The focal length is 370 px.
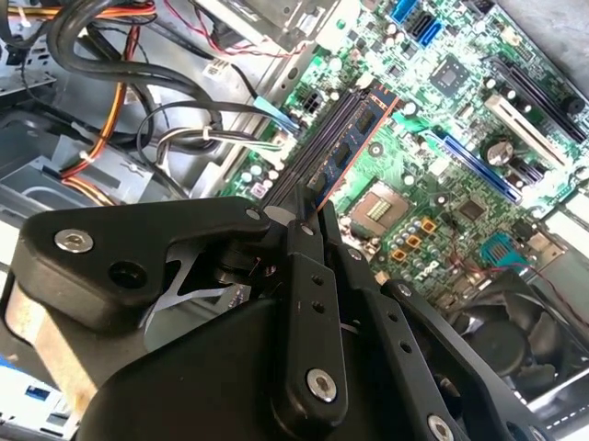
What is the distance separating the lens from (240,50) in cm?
25.5

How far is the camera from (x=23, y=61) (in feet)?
0.753

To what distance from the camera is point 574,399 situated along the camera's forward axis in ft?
0.735

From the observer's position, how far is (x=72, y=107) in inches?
10.64

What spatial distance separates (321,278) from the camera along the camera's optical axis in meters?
0.092

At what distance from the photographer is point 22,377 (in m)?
0.183

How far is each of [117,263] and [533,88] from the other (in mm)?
298

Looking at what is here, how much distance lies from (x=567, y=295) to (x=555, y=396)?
0.083 meters

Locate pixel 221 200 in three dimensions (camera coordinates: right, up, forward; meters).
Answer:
(-0.021, 0.006, 0.108)

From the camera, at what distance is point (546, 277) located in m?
0.291

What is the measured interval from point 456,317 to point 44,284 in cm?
31.3

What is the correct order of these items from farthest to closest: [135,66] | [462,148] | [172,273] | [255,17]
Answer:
[462,148]
[135,66]
[255,17]
[172,273]

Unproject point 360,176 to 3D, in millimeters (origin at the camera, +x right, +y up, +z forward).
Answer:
(55, 35, 299)

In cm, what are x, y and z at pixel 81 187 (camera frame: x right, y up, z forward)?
(-15.0, 2.3, 25.5)

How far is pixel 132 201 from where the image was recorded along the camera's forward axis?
0.258 meters

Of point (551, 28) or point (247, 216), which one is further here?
point (551, 28)

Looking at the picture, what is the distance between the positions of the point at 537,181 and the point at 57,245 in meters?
0.337

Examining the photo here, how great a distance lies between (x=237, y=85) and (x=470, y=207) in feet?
0.716

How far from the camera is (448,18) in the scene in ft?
0.798

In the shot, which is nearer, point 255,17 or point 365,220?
point 255,17

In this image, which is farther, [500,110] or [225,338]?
[500,110]

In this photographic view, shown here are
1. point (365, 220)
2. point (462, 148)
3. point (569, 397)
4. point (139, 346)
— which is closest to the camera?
point (139, 346)

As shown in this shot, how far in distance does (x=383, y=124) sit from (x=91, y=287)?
25.4cm
